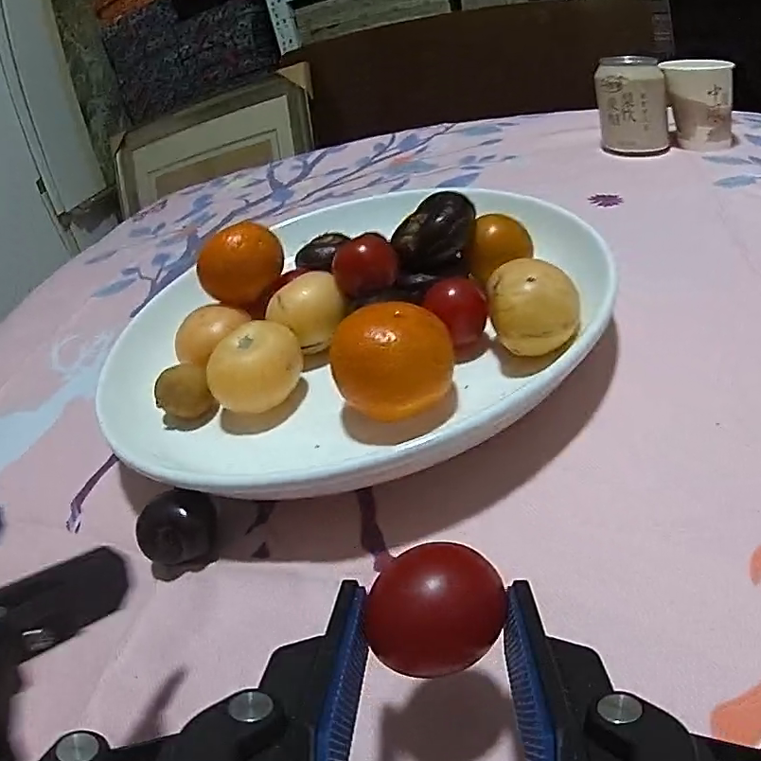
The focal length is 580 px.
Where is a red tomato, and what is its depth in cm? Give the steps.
Pixel: (435, 607)
Opposite edges: (382, 662), (485, 559)
Span in the image = √((485 − 382)² + (662 − 559)²) = 146 px
True span ≈ 3.0 cm
Distance = focal length × true span / span in the image = 580 × 3.0 / 146 = 11.9 cm
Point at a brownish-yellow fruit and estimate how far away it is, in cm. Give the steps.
Pixel: (536, 303)
Opposite edges: (529, 259), (540, 355)
Span in the image = √((540 − 529)² + (355 − 259)²) = 97 px
True span ≈ 3.9 cm
Distance = focal length × true span / span in the image = 580 × 3.9 / 97 = 23.3 cm
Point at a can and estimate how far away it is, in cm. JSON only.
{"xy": [630, 81], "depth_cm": 41.0}
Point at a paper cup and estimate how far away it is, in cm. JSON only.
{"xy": [699, 85], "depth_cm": 40.0}
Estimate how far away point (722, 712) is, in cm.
12.9
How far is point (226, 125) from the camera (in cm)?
125.6
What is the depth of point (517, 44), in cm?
106.9
